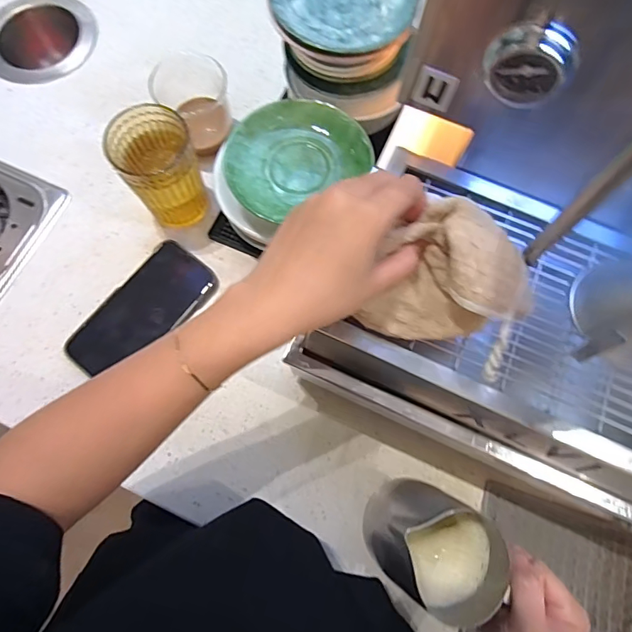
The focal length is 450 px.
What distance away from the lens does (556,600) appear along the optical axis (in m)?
0.313

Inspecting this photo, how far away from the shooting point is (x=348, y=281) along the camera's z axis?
252mm

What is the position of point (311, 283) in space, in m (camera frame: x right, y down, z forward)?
(-0.003, -0.019, 0.250)

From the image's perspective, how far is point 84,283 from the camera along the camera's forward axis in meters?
0.489

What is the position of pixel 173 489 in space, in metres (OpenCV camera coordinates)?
(-0.139, 0.167, 0.446)

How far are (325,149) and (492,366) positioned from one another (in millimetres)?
272

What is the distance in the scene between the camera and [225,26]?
0.577 m

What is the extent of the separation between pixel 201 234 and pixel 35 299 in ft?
0.626

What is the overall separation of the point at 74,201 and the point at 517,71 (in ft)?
1.569

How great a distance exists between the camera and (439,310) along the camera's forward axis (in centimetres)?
30.0

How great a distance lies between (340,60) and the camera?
417 mm

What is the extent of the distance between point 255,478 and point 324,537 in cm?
8.5

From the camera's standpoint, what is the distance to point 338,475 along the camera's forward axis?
1.491 ft

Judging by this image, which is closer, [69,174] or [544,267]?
[544,267]

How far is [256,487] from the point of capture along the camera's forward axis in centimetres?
44.9

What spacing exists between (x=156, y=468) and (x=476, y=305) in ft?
1.125

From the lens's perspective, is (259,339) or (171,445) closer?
(259,339)

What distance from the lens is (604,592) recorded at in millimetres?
431

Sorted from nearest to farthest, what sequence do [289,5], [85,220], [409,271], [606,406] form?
1. [409,271]
2. [606,406]
3. [289,5]
4. [85,220]

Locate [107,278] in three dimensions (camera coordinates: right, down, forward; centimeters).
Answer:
(-23.0, -4.2, 49.0)

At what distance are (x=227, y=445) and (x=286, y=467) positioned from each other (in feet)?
0.207

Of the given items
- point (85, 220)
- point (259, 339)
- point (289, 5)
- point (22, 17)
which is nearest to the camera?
point (259, 339)

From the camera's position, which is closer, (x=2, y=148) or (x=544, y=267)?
(x=544, y=267)
